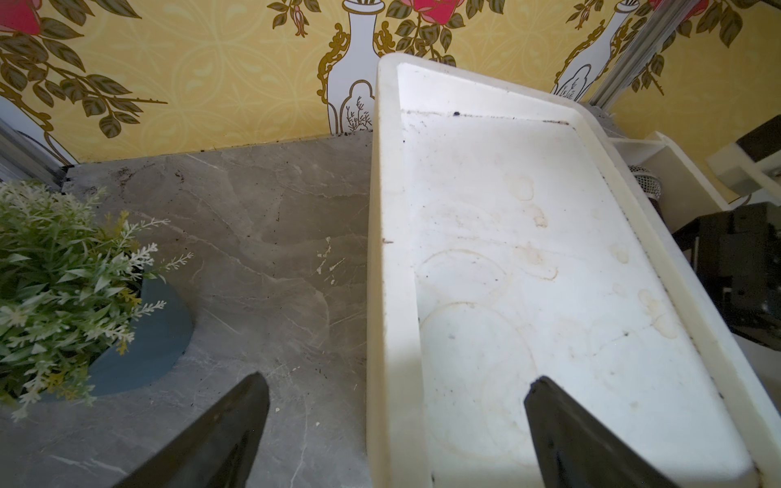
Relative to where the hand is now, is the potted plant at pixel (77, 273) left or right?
Left.
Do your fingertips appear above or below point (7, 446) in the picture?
Above.
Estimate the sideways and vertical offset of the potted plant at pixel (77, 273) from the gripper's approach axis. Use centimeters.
22.7 cm to the left and 2.3 cm down.
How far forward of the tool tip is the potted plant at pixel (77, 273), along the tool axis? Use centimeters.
Approx. 10.1 cm.
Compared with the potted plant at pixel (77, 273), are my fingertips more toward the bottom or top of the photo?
Bottom.
